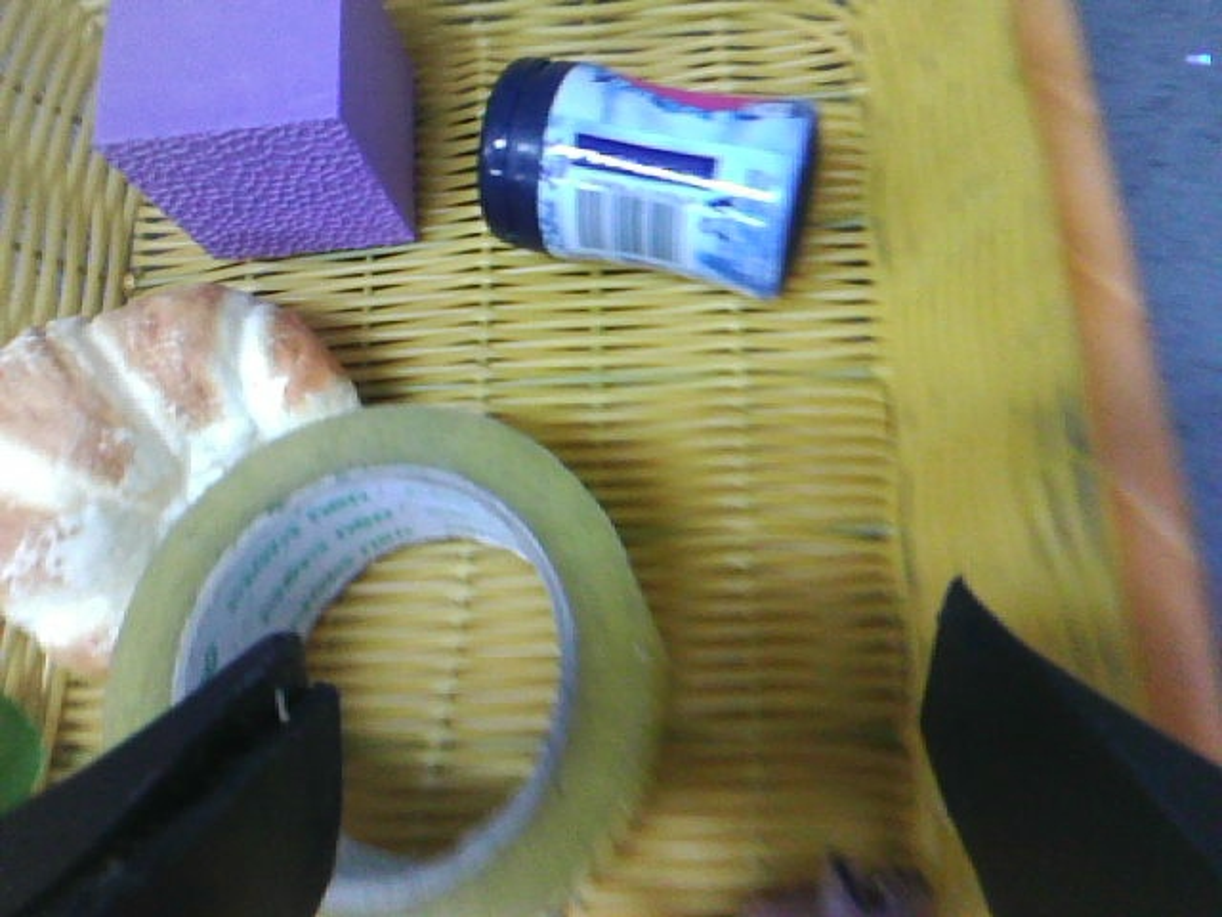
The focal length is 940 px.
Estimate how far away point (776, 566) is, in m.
0.237
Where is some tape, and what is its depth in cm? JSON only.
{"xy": [384, 652], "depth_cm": 24.6}
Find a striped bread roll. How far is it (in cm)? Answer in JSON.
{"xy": [134, 440], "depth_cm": 22.6}
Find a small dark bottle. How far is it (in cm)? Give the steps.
Pixel: (650, 172)
Edge pixels: (628, 264), (658, 89)
Span in pixels = sqrt((658 - 628)^2 + (264 - 89)^2) = 178 px
Real span ≈ 4.2 cm
Depth = focal length * real span / span in pixels = 940 * 4.2 / 178 = 22.2 cm
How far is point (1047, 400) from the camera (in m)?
0.186
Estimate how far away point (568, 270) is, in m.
0.270
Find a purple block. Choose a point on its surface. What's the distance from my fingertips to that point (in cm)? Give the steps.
Where the fingertips would meet: at (628, 694), depth ≈ 11.7 cm
Purple block: at (258, 125), depth ≈ 21.9 cm
Forward = object depth - fingertip depth = 21.9 - 11.7 = 10.2 cm
Right of the fingertips ≈ -8.3 cm
Down from the fingertips ≈ -10.4 cm
Total distance = sqrt(forward^2 + right^2 + down^2) = sqrt(10.2^2 + (-8.3)^2 + (-10.4)^2) = 16.8 cm
